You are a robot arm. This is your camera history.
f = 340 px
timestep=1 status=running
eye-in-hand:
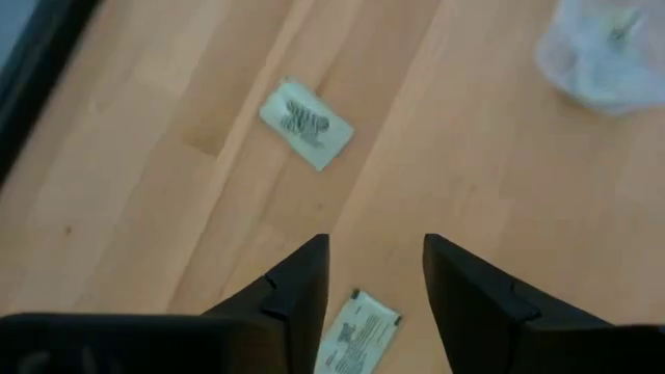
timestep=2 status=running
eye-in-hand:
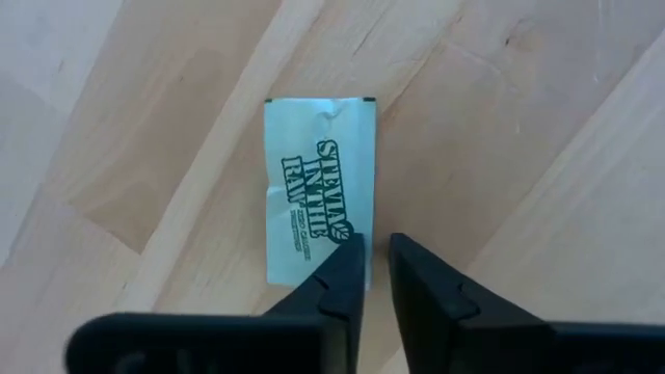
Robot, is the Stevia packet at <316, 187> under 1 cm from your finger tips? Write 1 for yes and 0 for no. 0
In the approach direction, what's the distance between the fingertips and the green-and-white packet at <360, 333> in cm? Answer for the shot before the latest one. 6.3 cm.
